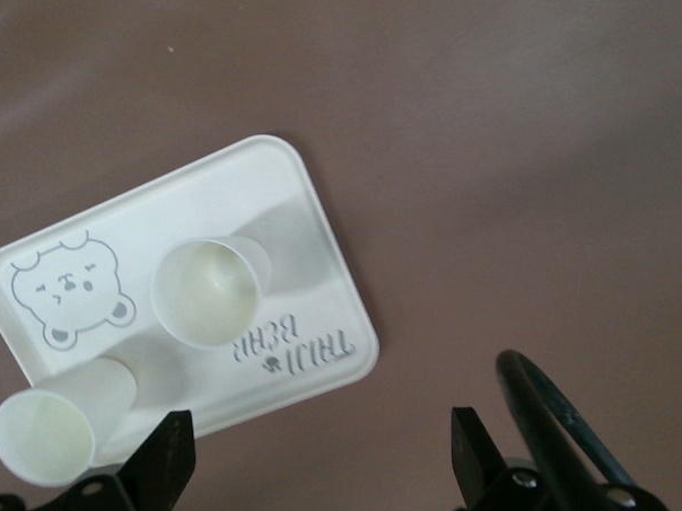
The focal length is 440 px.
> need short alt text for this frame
White cups and a bear-print tray on a brown surface, seen from above a black gripper.
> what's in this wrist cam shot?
Two white cups and a white tray with a cartoon bear face on it sit on a plain brown surface, with black gripper parts along the bottom edge.
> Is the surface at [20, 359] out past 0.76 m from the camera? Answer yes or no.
no
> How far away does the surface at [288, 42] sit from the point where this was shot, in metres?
The range from the camera to the surface at [288, 42] is 0.34 m.
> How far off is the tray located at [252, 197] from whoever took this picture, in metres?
Relative to the camera, the tray located at [252, 197] sits at a depth of 0.36 m.
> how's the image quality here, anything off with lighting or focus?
It's a bit soft and dim, but everything is still easy to make out.
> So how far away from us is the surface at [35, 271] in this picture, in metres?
The camera is separated from the surface at [35, 271] by 0.39 m.
